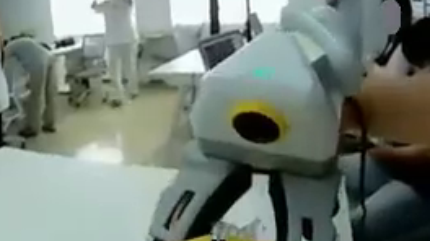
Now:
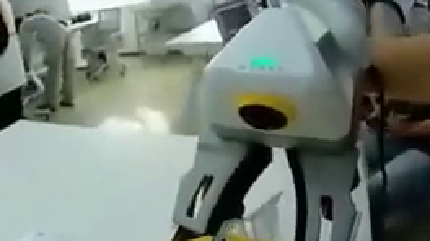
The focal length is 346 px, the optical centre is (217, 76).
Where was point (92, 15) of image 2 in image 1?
[76, 40]
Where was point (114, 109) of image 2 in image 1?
[95, 137]
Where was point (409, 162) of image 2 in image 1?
[390, 194]
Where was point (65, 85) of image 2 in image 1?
[48, 110]
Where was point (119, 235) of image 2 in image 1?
out of view
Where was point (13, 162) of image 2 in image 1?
out of view
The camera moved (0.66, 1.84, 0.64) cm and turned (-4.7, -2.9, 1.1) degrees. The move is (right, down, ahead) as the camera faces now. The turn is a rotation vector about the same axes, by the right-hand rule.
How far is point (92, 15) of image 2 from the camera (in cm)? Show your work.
Match in image 1: (76, 40)
Lens distortion: too large to triangulate
Depth by eye ≈ 470.0 cm
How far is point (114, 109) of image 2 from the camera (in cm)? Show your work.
Match in image 1: (95, 137)
Lens distortion: too large to triangulate
Depth by eye ≈ 340.3 cm
